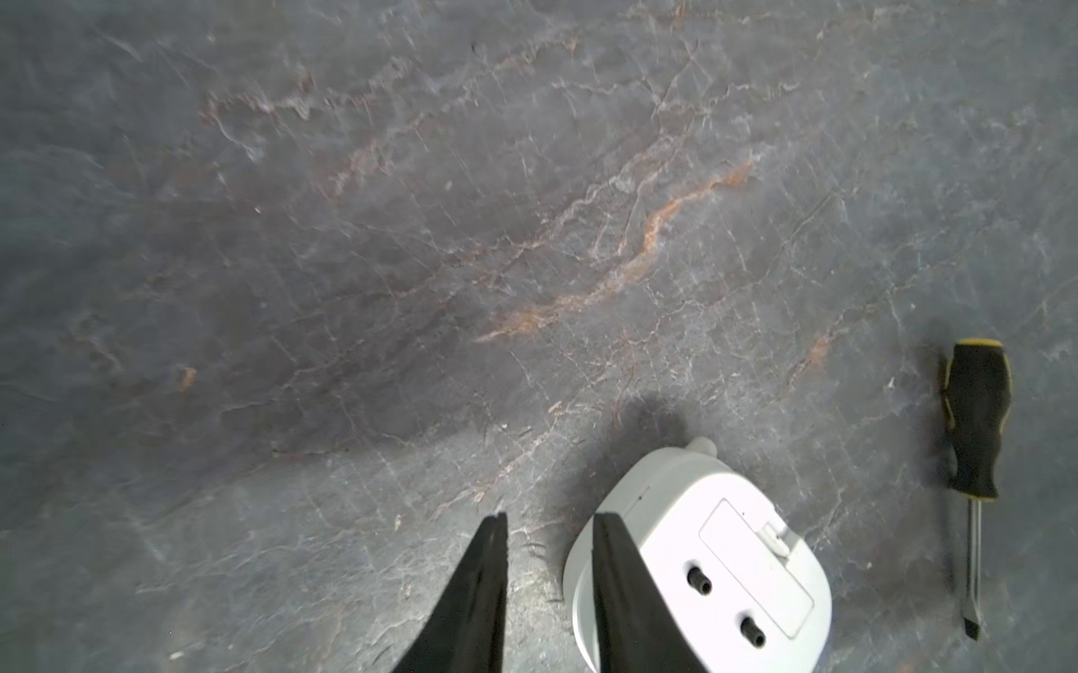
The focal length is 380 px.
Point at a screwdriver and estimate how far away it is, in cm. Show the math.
Position in the image: (978, 368)
Endpoints: (977, 339), (977, 639)
Apparent size = 639 - 339 = 300 px
Actual size ≈ 15.7 cm
Depth = focal length · actual size / apparent size = 380 · 15.7 / 300 = 19.9 cm
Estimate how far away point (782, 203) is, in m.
0.208
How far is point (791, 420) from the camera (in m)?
0.198
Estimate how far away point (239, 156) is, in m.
0.149
